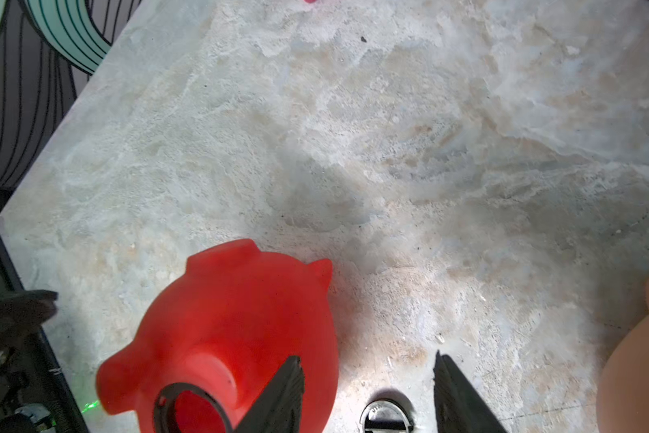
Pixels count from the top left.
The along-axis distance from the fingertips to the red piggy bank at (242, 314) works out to 1 inch.
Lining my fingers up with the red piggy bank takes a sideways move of 2 inches to the left.
